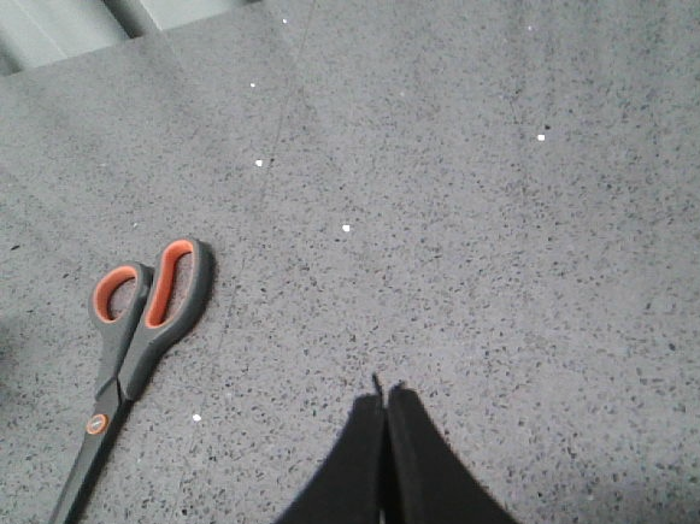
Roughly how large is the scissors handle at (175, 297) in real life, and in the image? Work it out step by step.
Actual size ≈ 9.1 cm
Opposite edges: (145, 386), (196, 240)
Size in the image = √((196 − 145)² + (386 − 240)²) = 155 px
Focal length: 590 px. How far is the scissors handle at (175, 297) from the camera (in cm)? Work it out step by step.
Distance = focal length × actual size / size in the image = 590 × 9.1 / 155 = 34.6 cm
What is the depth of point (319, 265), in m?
0.330
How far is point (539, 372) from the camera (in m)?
0.250
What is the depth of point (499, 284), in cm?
28.3
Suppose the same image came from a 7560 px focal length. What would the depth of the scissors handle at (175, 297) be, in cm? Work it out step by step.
Distance = focal length × actual size / size in the image = 7560 × 9.1 / 155 = 443.8 cm
